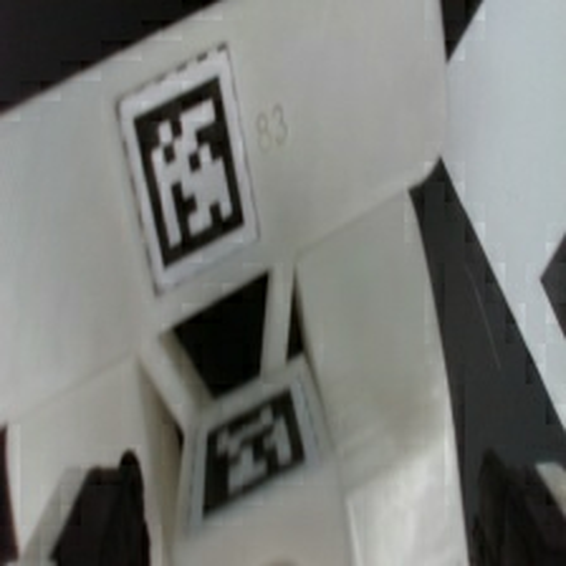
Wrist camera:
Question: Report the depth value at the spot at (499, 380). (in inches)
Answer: Somewhere near 5.2 inches.

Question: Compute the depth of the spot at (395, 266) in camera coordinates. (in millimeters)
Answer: 99 millimeters, roughly.

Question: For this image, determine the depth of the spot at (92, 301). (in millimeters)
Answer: Approximately 91 millimeters.

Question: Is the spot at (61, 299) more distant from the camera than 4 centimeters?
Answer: yes

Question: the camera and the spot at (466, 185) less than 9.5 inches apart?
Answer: yes

